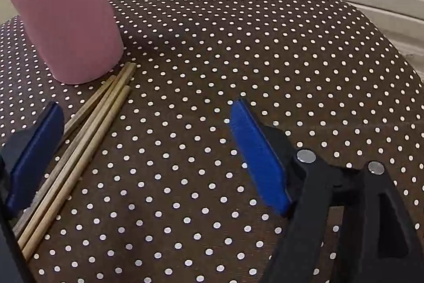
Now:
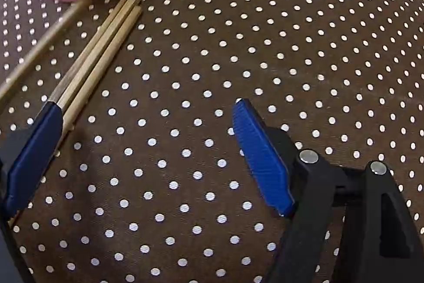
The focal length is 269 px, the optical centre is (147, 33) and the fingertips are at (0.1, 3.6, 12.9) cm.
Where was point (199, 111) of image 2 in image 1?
[176, 160]
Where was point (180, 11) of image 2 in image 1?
[160, 87]
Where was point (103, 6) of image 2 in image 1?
[99, 87]
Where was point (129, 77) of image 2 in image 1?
[122, 140]
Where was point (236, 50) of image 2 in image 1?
[206, 112]
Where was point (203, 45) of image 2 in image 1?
[180, 111]
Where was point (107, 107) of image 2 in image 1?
[106, 162]
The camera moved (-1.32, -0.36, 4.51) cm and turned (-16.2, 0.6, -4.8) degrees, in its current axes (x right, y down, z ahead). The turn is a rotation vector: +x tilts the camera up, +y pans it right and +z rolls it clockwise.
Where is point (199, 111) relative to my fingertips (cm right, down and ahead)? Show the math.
In image 1: (176, 160)
Lens distortion: noticeable, but triangulation still works here
With the camera's turn undone = (176, 160) rotated by (16.2, -0.6, 4.8) degrees = (164, 78)
Shift in x = 164 − 199 = -35 px
Pixels from centre = 164 − 147 = 17 px
Depth = (focal length × move right − pixels from centre × move ahead) ÷ shift = (269 × (-1.32) − 17 × 4.51) ÷ (-35) = (-355.08 − 76.67) ÷ (-35) = -431.75 ÷ (-35) = 12.3 cm
Right of the camera ≈ 2.5 cm
Down from the camera ≈ 3.7 cm
Offset = (right, down, depth) − fingertips = (2.5, 3.7, 12.3) − (0.1, 3.6, 12.9) = (2.4, 0.1, -0.6) cm
Between the fingers? maybe
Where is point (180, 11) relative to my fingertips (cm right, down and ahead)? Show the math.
In image 1: (160, 87)
Lens distortion: small
With the camera's turn undone = (160, 87) rotated by (16.2, -0.6, 4.8) degrees = (156, 11)
Shift in x = 156 − 180 = -24 px
Pixels from centre = 156 − 147 = 9 px
Depth = (focal length × move right − pixels from centre × move ahead) ÷ shift = (269 × (-1.32) − 9 × 4.51) ÷ (-24) = (-355.08 − 40.59) ÷ (-24) = -395.67 ÷ (-24) = 16.5 cm
Right of the camera = (x − centre x) × depth ÷ focal length = (180 − 147) × 16.5 ÷ 269 = 2.0 cm
Down from the camera = (y − centre y) × depth ÷ focal length = (11 − 33) × 16.5 ÷ 269 = -1.3 cm
Offset = (right, down, depth) − fingertips = (2.0, -1.3, 16.5) − (0.1, 3.6, 12.9) = (1.9, -4.9, 3.6) cm
Between the fingers? no
